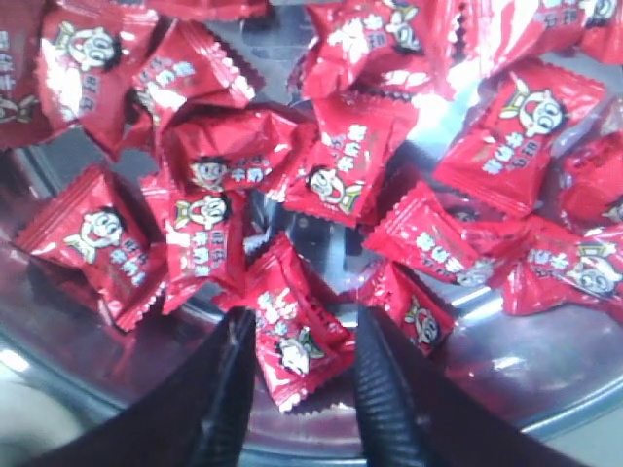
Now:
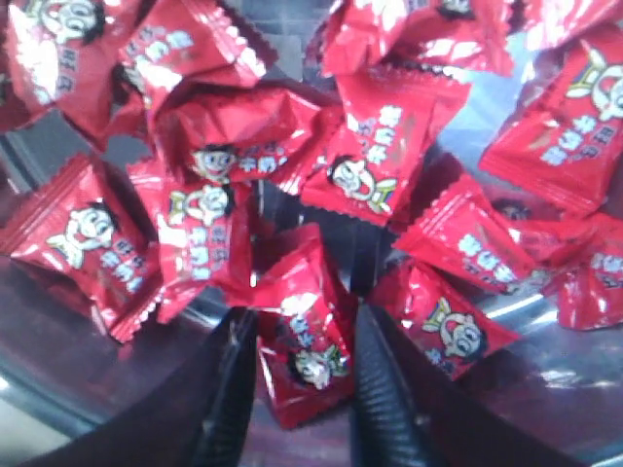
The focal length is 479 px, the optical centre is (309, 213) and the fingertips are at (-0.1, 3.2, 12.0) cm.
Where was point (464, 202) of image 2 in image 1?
[421, 206]
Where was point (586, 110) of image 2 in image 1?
[515, 128]
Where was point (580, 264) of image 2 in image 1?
[519, 259]
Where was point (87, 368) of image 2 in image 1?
[95, 353]
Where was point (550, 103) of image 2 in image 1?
[487, 123]
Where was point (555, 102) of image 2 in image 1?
[491, 122]
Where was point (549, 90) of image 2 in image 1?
[487, 112]
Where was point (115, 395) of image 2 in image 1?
[120, 377]
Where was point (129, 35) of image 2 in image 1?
[142, 65]
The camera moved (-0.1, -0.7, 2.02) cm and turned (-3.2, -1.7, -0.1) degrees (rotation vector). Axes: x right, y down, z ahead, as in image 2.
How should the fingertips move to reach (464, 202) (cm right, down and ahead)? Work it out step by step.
Match in image 1: (421, 206)
Lens distortion: small
Without the rotation = (421, 206) rotated by (3.2, 1.7, 0.1) degrees = (436, 179)
Parallax in x = 436 − 464 = -28 px
Pixels from centre = 436 − 309 = 127 px
Depth = (focal length × move right − pixels from centre × move ahead) / parallax = (479 × (-0.1) − 127 × 2.02) / (-28) = (-47.9 − 256.54) / (-28) = -304.44 / (-28) = 10.9 cm
Right of the camera = (x − centre x) × depth / focal length = (464 − 309) × 10.9 / 479 = 3.5 cm
Down from the camera = (y − centre y) × depth / focal length = (202 − 213) × 10.9 / 479 = -0.3 cm
From the fingertips = (right, down, depth) − fingertips = (3.5, -0.3, 10.9) − (-0.1, 3.2, 12.0) = (3.6, -3.5, -1.1) cm
Between the fingers? no
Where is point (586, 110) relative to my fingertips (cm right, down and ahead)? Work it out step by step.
Match in image 1: (515, 128)
Lens distortion: small
Without the rotation = (515, 128) rotated by (3.2, 1.7, 0.1) degrees = (535, 99)
Parallax in x = 535 − 586 = -51 px
Pixels from centre = 535 − 309 = 226 px
Depth = (focal length × move right − pixels from centre × move ahead) / parallax = (479 × (-0.1) − 226 × 2.02) / (-51) = (-47.9 − 456.52) / (-51) = -504.42 / (-51) = 9.9 cm
Right of the camera = (x − centre x) × depth / focal length = (586 − 309) × 9.9 / 479 = 5.7 cm
Down from the camera = (y − centre y) × depth / focal length = (110 − 213) × 9.9 / 479 = -2.1 cm
From the fingertips = (right, down, depth) − fingertips = (5.7, -2.1, 9.9) − (-0.1, 3.2, 12.0) = (5.8, -5.3, -2.1) cm
Between the fingers? no
